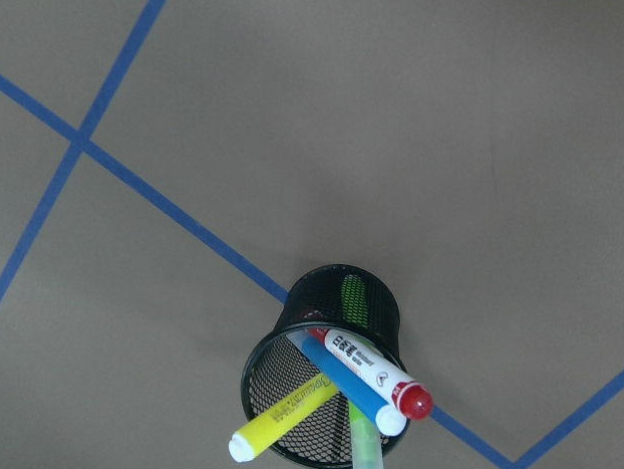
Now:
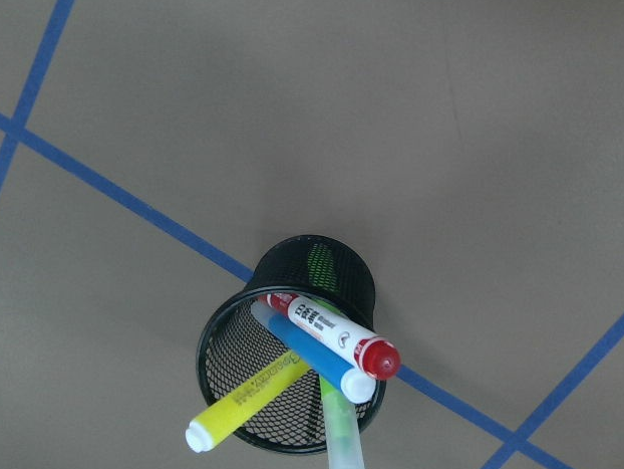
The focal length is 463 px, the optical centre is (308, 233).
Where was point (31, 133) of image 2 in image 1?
[95, 144]
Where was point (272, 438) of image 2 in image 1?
[300, 452]
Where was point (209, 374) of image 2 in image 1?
[250, 390]
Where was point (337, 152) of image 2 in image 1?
[379, 192]
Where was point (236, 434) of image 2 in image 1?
[270, 447]
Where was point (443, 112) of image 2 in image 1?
[482, 168]
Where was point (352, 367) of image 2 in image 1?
[387, 403]
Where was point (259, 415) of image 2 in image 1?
[290, 430]
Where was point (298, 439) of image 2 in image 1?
[324, 456]
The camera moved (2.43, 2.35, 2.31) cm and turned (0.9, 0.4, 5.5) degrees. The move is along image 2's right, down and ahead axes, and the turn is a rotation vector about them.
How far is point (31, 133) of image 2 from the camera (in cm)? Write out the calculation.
Match in image 1: (95, 144)
Lens distortion: small
Corrected for the turn = (95, 144) rotated by (-0.9, -0.4, -5.5) degrees = (84, 172)
Shift in x = 84 - 31 = 53 px
Pixels from centre = 84 - 308 = -224 px
Depth = (focal length * move right - pixels from centre * move ahead) / shift = (463 * 2.43 - (-224) * 2.31) / 53 = (1125.09 - (-517.44)) / 53 = 1642.53 / 53 = 31.0 cm
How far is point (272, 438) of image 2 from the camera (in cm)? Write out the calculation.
Match in image 1: (300, 452)
Lens distortion: small
Corrected for the turn = (300, 452) rotated by (-0.9, -0.4, -5.5) degrees = (318, 461)
Shift in x = 318 - 272 = 46 px
Pixels from centre = 318 - 308 = 10 px
Depth = (focal length * move right - pixels from centre * move ahead) / shift = (463 * 2.43 - 10 * 2.31) / 46 = (1125.09 - 23.1) / 46 = 1101.99 / 46 = 24.0 cm
